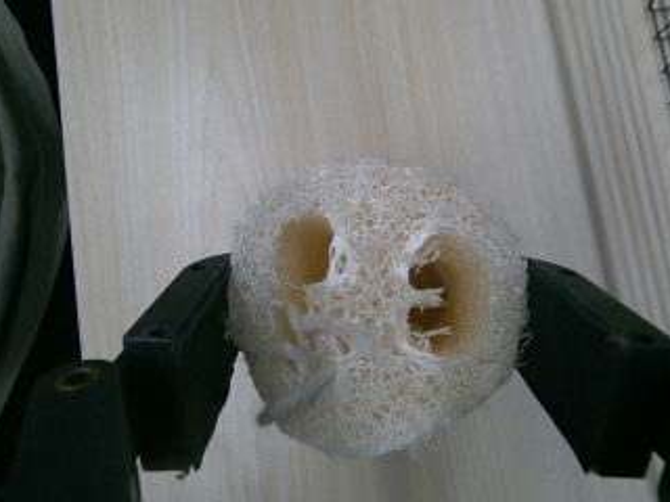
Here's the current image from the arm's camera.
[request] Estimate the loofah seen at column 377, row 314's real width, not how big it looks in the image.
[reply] 5.6 centimetres
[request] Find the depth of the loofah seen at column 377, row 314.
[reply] 8.0 centimetres
